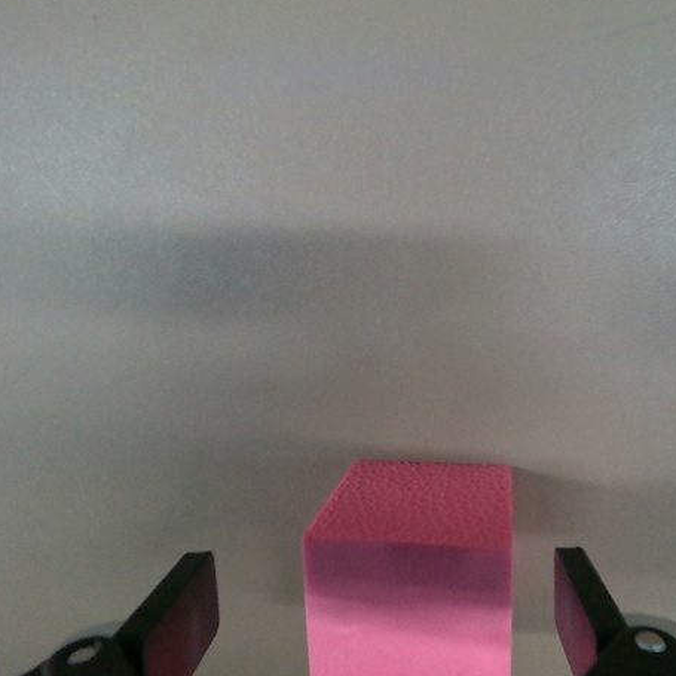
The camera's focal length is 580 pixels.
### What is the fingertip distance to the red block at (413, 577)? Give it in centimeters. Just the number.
0.9

